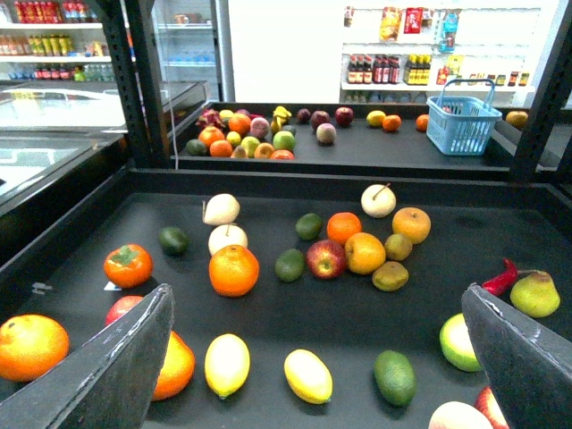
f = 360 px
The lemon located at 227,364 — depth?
It's about 512 millimetres away.
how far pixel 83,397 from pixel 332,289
roughly 676 millimetres
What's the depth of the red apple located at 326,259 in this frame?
That's 727 millimetres.
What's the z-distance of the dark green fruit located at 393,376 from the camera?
It's 502 millimetres away.
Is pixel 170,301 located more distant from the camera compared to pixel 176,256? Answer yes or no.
No
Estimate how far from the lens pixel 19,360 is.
Maybe 500 millimetres.
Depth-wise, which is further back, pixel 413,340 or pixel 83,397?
The more distant is pixel 413,340.
